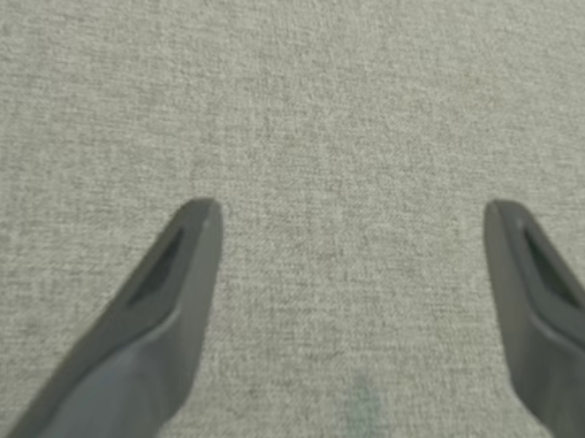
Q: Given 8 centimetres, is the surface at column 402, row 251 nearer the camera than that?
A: no
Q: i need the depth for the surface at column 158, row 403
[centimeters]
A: 8.0
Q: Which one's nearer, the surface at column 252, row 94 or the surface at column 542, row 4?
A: surface at column 252, row 94
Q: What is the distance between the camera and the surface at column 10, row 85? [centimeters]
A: 15.5
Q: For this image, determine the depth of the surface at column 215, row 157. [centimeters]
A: 16.1
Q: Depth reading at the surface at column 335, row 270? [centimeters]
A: 15.7
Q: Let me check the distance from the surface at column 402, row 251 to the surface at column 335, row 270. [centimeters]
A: 2.0
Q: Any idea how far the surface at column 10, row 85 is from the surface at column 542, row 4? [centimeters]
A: 19.1
